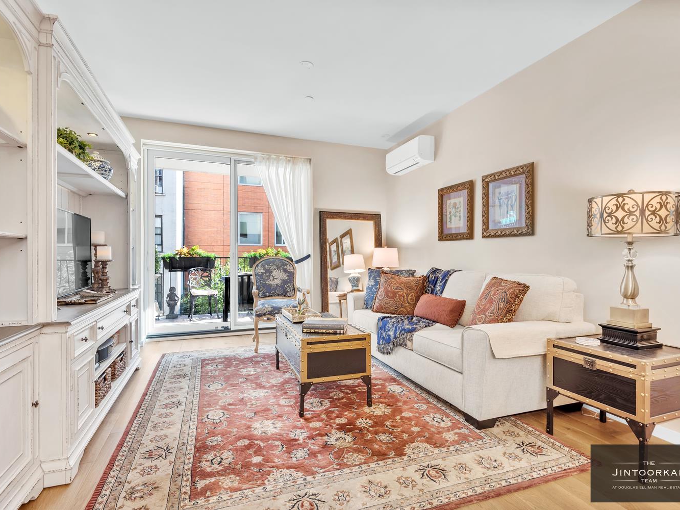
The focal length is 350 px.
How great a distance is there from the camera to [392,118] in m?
4.23

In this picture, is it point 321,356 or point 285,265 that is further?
point 285,265

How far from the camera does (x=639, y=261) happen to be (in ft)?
7.53

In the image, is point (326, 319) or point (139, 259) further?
point (139, 259)

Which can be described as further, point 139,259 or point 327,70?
point 139,259

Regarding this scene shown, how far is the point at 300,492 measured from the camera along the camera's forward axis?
1.58 m

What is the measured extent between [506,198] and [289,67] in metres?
2.28

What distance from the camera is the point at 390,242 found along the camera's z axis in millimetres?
5303

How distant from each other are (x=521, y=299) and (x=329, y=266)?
9.65 ft

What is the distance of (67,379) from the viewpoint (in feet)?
5.54

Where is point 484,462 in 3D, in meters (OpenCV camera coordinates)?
(0.74, 1.06, 1.82)

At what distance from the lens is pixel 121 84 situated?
3.32 metres

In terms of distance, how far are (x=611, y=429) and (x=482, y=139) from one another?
264 cm

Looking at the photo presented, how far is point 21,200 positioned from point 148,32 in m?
1.68

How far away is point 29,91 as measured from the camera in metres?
1.61

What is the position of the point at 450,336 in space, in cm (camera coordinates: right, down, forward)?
(79, 59, 256)

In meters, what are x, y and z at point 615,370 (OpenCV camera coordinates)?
(1.39, 0.58, 1.81)

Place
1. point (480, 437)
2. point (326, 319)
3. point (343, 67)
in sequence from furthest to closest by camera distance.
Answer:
point (343, 67), point (326, 319), point (480, 437)

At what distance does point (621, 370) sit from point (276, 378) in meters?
2.39

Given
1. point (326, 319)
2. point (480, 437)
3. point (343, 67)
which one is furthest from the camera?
point (343, 67)

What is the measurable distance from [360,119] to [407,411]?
3.25 meters

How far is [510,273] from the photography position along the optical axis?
127 inches

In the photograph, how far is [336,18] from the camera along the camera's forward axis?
2.43m
